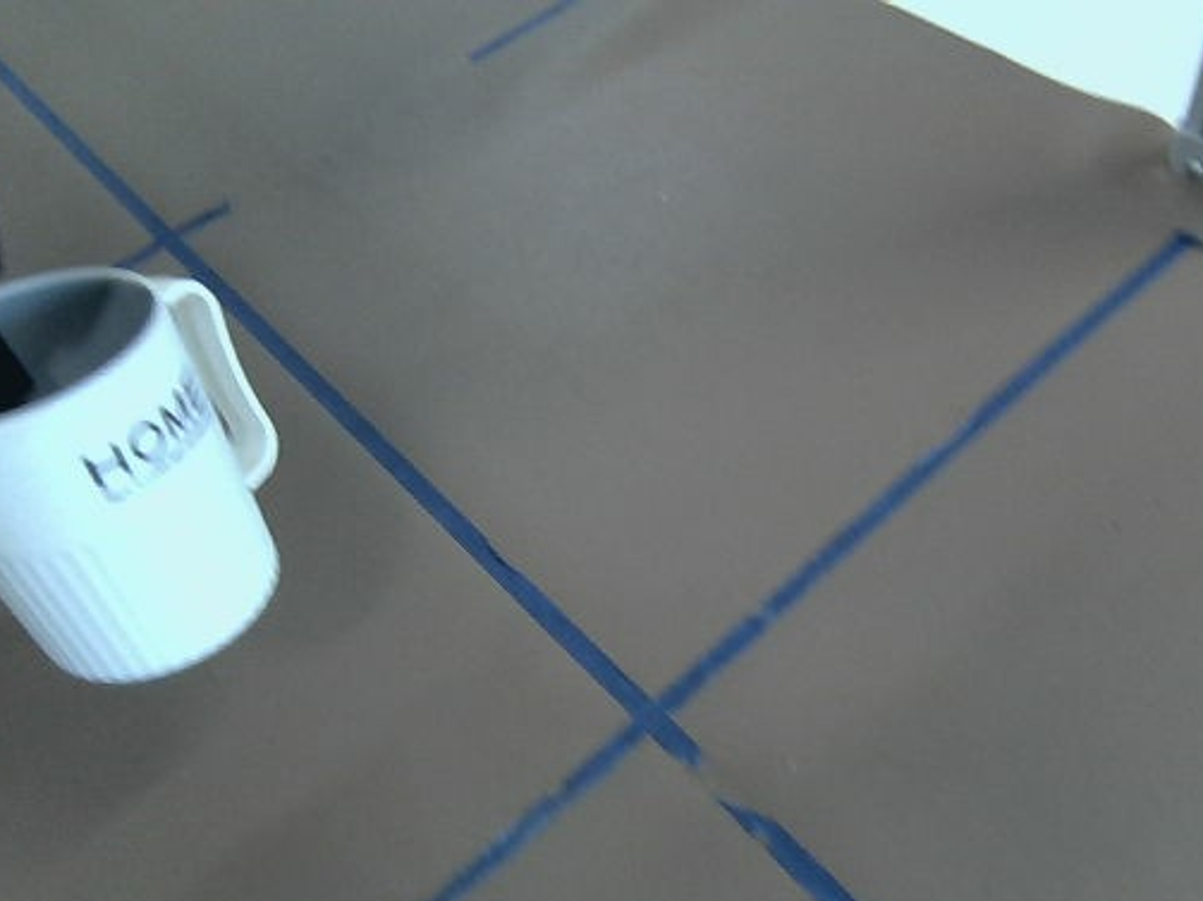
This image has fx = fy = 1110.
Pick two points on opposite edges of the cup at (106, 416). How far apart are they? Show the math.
Physical span: about 13.0 cm
Edges: (106, 268), (106, 682)
Apparent span = 682 - 268 = 414 px
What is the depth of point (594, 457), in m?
0.488
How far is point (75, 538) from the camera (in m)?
0.318
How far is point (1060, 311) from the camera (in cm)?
50.7
